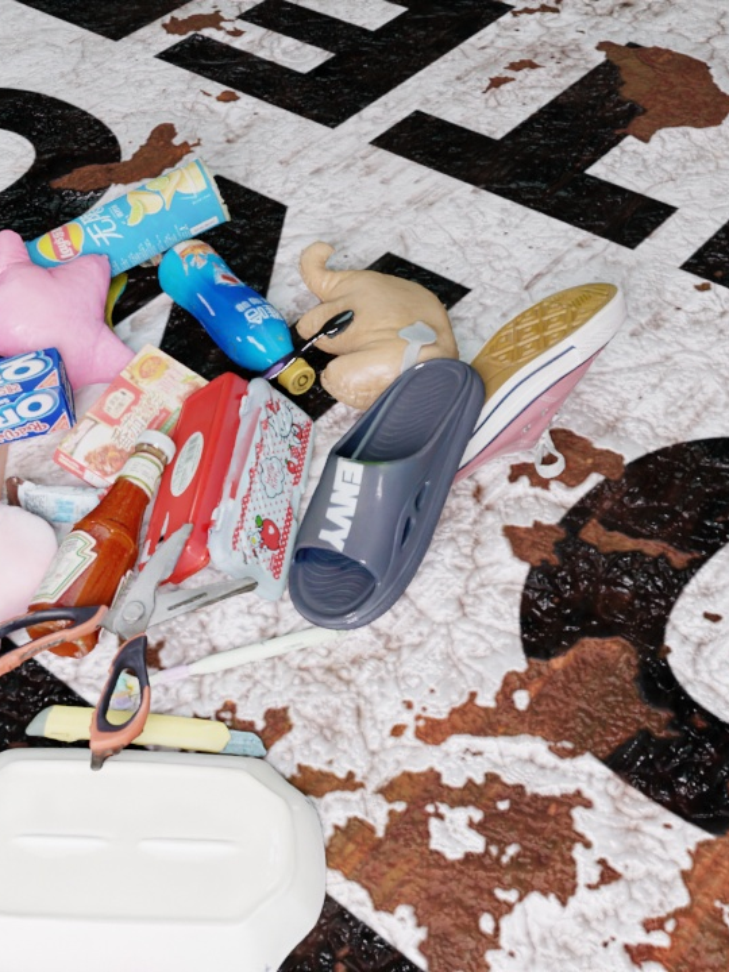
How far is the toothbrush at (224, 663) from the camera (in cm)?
94.3
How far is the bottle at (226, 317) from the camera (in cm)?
118.7
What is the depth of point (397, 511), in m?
0.95
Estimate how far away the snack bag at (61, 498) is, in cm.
105.0
